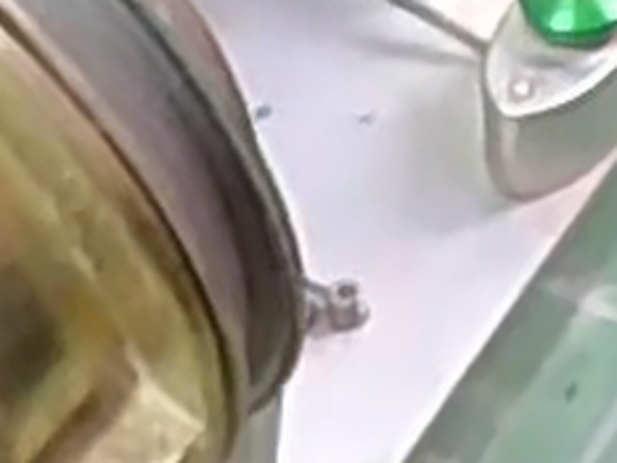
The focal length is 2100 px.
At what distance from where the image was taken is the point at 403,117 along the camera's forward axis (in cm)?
44.0

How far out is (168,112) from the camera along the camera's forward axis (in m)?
0.235

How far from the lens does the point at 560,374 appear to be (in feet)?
1.382

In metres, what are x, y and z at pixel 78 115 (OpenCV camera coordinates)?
(-0.024, -0.012, 0.225)

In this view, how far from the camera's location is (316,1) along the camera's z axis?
465 mm

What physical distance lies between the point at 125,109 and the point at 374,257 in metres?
0.194

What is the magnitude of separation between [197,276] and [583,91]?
18.6cm

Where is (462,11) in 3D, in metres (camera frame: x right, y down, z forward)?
(0.033, -0.048, 0.454)

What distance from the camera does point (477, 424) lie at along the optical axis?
415mm

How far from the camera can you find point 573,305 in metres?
0.431

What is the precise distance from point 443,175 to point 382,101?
0.90 inches

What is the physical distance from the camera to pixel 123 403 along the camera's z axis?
0.252m

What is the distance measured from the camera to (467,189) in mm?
428

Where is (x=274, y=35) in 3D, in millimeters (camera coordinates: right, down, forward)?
(-7, -42, 457)

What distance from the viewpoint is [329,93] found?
44.3 cm
